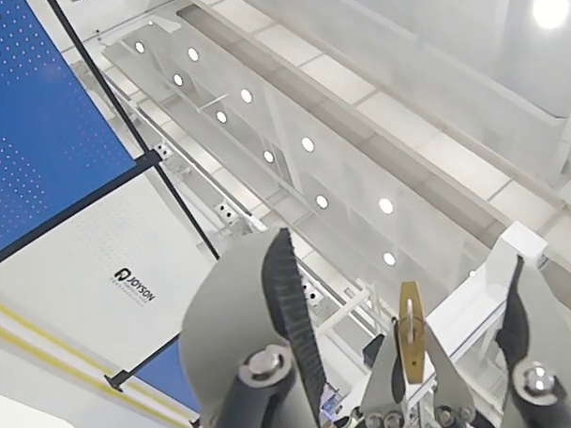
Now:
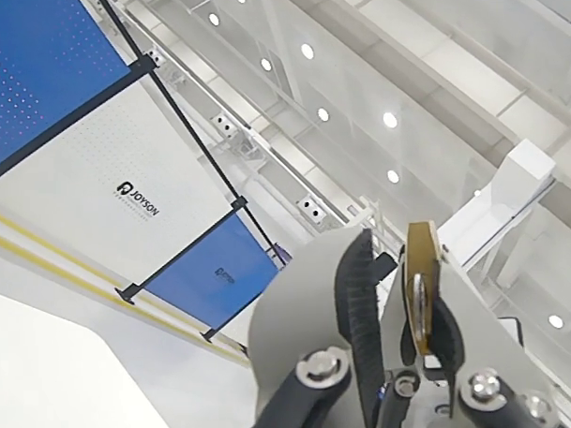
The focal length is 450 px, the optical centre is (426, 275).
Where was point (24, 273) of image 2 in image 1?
[13, 359]
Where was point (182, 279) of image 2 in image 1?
[174, 365]
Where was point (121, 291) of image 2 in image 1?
[110, 378]
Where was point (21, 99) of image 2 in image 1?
[27, 190]
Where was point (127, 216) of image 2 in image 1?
[123, 302]
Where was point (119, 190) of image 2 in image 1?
[116, 276]
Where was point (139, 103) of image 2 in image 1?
[142, 193]
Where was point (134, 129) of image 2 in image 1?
[136, 217]
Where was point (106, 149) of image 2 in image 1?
[107, 237]
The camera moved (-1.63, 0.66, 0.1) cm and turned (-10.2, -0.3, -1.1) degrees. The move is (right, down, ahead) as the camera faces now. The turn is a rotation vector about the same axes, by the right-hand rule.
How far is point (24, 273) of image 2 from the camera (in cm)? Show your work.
Same point in image 1: (13, 359)
Lens distortion: too large to triangulate
Depth by eye ≈ 206.8 cm
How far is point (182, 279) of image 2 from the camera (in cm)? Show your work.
Same point in image 1: (174, 365)
Lens distortion: small
With the camera's turn undone = (174, 365) rotated by (10.2, 0.3, 1.1) degrees = (181, 279)
Shift in x = 181 - 182 = -1 px, too small to triangulate
Depth by eye ≈ 359.4 cm
